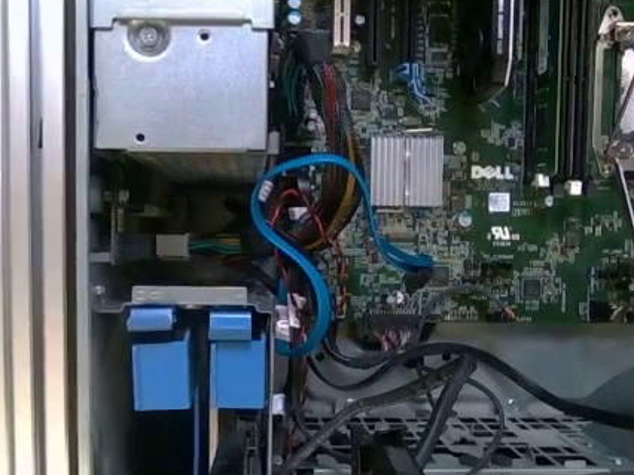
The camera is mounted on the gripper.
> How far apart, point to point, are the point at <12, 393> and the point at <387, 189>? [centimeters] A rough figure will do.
Measured in 3D, the distance from the point at <12, 393> to the point at <387, 189> is 27 centimeters.
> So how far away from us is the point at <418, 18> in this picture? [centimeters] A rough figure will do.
The camera sees the point at <418, 18> at a depth of 37 centimeters.
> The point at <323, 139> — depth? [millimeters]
The point at <323, 139> is at a depth of 365 millimeters.
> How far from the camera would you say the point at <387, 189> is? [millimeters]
The point at <387, 189> is at a depth of 362 millimeters.
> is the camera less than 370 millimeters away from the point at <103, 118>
Yep.
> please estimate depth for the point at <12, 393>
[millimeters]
The point at <12, 393> is at a depth of 356 millimeters.
